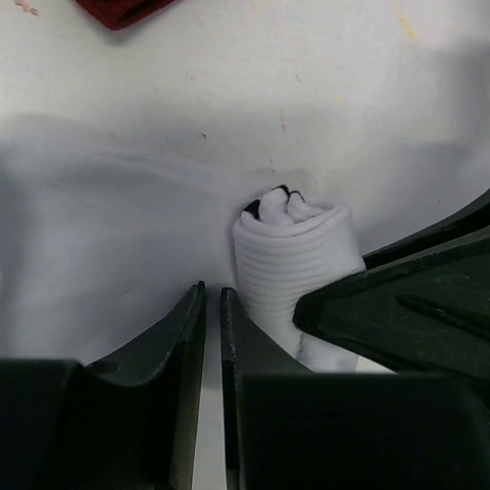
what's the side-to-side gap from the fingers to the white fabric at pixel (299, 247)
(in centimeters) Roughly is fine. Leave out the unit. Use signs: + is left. -3
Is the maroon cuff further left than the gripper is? Yes.
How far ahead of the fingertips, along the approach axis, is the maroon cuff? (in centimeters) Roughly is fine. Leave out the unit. 4
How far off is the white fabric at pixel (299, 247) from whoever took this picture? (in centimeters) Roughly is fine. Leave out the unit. 14
